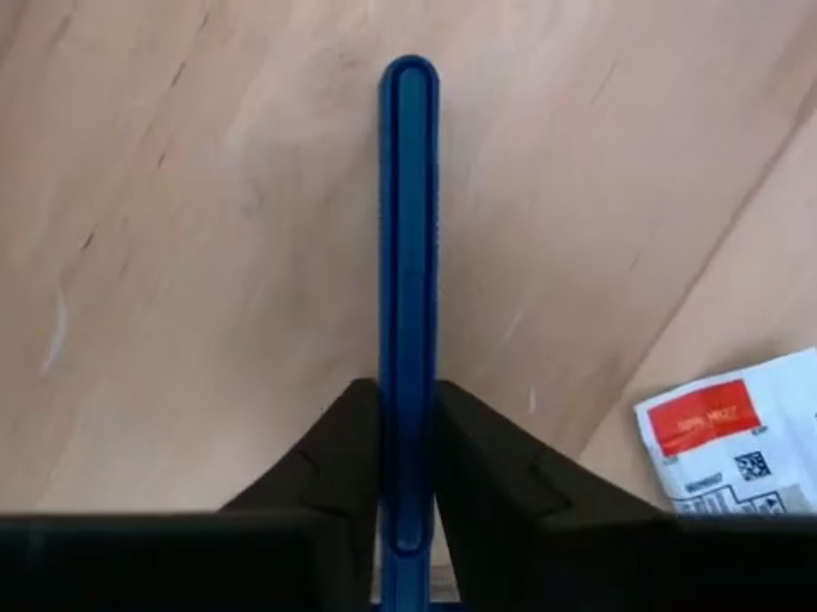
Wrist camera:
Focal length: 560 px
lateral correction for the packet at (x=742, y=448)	Right.
